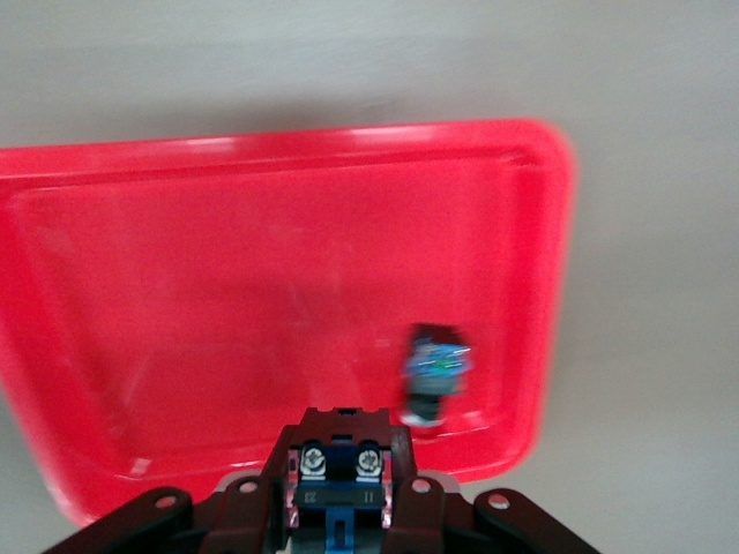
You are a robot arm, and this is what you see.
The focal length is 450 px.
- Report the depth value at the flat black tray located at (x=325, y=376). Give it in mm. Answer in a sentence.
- I can't answer that: there isn't a flat black tray in the photo.
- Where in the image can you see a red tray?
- (x=231, y=277)
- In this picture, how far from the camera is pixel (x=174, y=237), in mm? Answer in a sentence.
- From where the picture was taken, pixel (x=174, y=237) is about 258 millimetres away.
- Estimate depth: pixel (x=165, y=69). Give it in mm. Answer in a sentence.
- Pixel (x=165, y=69) sits 224 millimetres from the camera.
